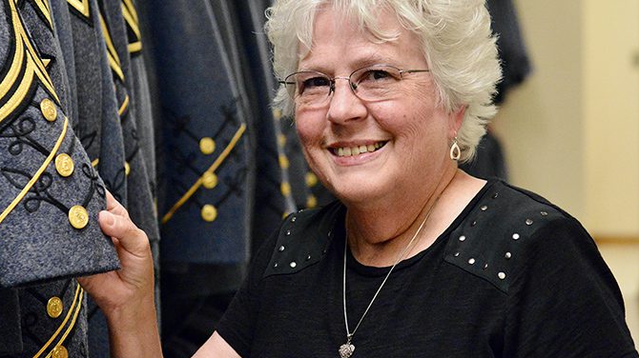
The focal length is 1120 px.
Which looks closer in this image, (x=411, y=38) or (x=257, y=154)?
(x=411, y=38)

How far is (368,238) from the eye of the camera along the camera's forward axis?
62.3 inches

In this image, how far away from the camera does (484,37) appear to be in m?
1.56

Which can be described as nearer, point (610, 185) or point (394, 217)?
point (394, 217)

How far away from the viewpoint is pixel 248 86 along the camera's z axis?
2169mm

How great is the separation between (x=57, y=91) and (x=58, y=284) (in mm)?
220

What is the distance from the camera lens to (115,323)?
4.41 feet

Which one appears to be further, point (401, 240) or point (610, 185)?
point (610, 185)

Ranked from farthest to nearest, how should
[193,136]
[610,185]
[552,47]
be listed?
[610,185] > [552,47] > [193,136]

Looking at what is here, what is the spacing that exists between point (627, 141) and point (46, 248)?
751 cm

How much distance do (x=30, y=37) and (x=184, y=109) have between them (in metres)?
0.69

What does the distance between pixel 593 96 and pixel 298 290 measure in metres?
6.86

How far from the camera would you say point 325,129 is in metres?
1.52

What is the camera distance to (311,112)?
153cm

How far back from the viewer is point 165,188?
1873mm

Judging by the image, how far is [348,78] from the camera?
1.48 meters

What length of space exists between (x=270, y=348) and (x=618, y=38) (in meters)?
6.90

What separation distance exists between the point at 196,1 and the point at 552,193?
398 cm

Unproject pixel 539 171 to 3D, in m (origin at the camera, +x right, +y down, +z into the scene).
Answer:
(1.08, -0.04, 5.54)

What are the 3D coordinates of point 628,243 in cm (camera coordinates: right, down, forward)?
(223, 46, 816)

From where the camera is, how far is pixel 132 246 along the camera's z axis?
124 cm

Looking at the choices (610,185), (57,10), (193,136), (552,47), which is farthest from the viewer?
(610,185)

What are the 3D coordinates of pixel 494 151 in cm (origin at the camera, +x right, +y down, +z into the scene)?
(79, -12, 507)
